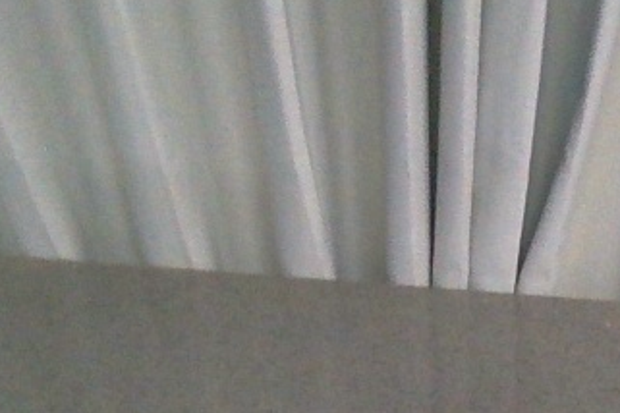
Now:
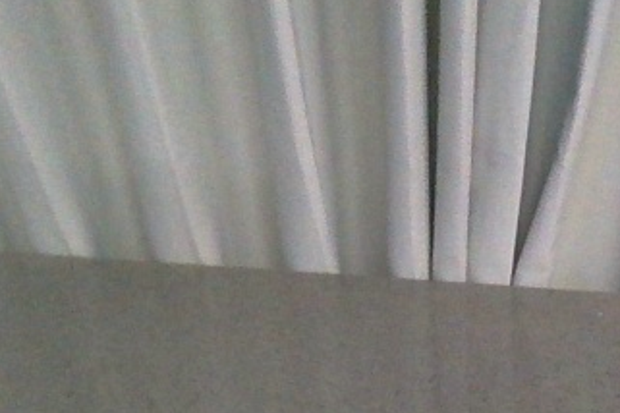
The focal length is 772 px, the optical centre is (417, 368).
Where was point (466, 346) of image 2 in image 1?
[467, 358]
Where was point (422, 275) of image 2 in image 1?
[422, 281]
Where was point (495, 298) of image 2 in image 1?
[498, 306]
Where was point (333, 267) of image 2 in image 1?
[329, 272]
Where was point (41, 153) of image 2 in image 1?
[26, 153]
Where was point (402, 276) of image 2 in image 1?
[401, 283]
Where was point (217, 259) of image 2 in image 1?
[208, 263]
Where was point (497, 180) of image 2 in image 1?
[500, 184]
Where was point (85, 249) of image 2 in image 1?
[74, 253]
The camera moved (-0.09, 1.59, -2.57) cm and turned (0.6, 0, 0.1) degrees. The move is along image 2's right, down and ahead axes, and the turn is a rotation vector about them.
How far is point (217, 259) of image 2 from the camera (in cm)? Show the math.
Match in image 1: (208, 263)
Lens distortion: small
With the camera's turn undone = (208, 263) rotated by (-0.6, 0, -0.1) degrees = (208, 272)
Parallax in y = 272 - 259 = 13 px
Pixels from centre = 272 - 368 = -96 px
Depth = (focal length * move down - pixels from centre * move ahead) / parallax = (772 * 1.59 - (-96) * (-2.57)) / 13 = (1227.48 - 246.72) / 13 = 980.76 / 13 = 75.4 cm
